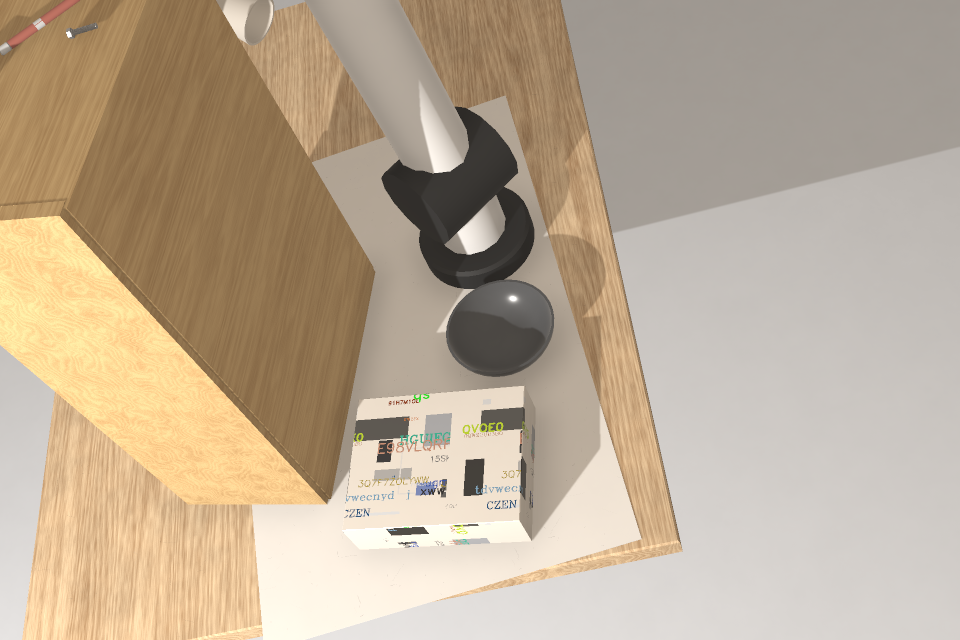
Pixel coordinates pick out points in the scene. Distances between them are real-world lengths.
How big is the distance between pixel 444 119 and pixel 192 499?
1.705ft

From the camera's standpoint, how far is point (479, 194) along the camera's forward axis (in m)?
1.258

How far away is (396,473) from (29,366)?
0.380m

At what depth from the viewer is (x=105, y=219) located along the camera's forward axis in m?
0.873

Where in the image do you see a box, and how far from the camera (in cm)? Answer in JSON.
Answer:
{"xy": [442, 469], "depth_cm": 117.7}

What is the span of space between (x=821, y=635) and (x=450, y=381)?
2.587 ft

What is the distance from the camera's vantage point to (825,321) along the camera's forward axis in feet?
6.484

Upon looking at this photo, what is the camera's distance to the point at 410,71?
1.144 m

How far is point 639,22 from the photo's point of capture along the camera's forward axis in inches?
98.26

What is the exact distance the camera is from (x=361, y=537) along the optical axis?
1.182 m

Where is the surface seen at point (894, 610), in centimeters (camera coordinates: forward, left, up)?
(168.6, -62.3, -43.6)

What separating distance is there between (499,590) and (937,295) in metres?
0.910

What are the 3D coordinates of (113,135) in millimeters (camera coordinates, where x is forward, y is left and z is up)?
(889, 290, 146)

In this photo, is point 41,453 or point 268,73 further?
point 41,453

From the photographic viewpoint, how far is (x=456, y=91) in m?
1.556

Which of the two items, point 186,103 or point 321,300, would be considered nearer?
point 186,103

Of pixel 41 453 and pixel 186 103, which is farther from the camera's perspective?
pixel 41 453

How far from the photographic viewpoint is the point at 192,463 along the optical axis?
119.7cm
